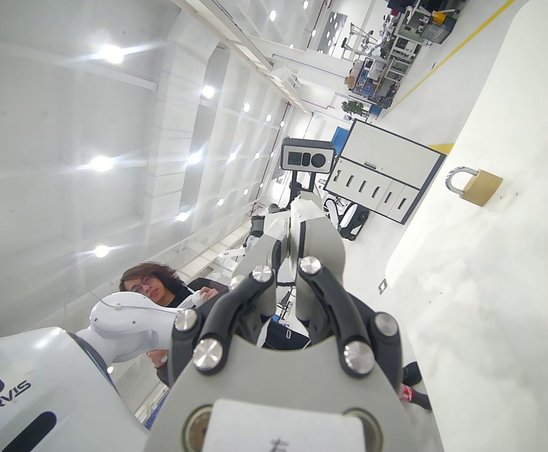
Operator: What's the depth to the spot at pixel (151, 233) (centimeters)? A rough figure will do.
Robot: Somewhere near 453 cm.
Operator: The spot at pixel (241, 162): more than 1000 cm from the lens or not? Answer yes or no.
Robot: no
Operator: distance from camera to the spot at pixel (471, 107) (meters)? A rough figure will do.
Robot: Around 1.72 m.
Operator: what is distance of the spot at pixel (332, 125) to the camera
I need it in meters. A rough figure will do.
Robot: I'd estimate 6.31 m.
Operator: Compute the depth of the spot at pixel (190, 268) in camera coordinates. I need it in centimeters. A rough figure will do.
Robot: Depth: 593 cm.
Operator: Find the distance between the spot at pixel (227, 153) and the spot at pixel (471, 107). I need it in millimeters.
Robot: Best guess: 4861 mm.
